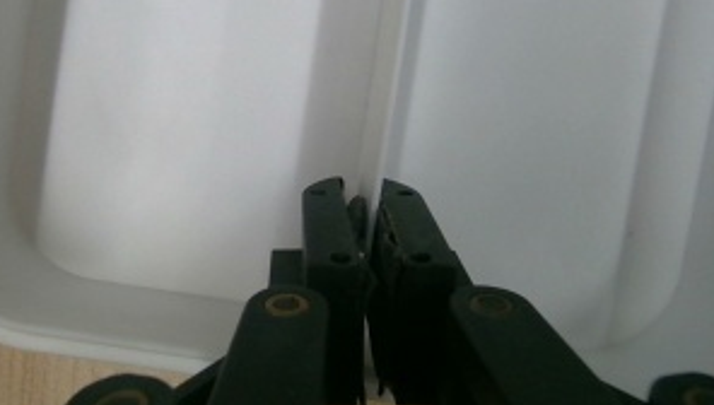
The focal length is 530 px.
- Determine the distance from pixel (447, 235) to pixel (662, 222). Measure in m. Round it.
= 0.05
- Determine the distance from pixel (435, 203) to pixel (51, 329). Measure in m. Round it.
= 0.08
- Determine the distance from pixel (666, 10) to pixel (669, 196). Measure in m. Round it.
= 0.04
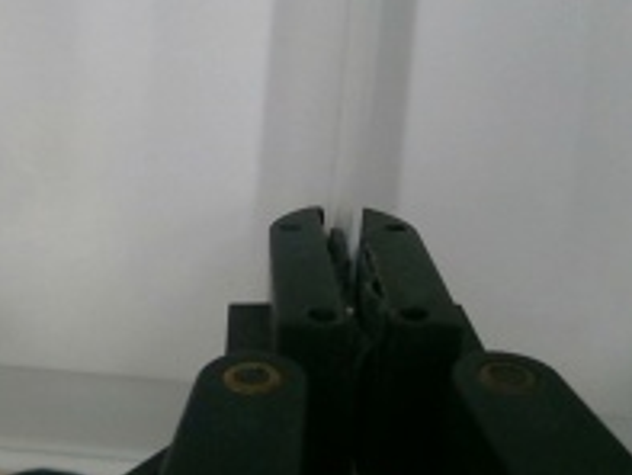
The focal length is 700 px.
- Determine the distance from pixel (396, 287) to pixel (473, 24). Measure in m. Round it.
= 0.13
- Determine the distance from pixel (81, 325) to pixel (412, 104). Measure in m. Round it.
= 0.11
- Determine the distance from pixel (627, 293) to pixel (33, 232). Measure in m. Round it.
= 0.17
